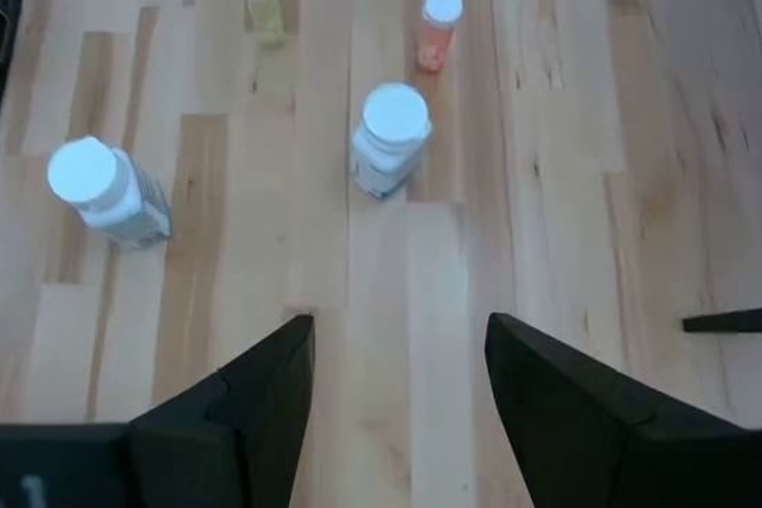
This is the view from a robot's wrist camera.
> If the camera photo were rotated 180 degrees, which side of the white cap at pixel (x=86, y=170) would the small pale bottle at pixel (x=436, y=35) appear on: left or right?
Left
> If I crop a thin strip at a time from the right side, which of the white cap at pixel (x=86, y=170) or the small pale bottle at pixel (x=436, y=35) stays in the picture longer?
The white cap
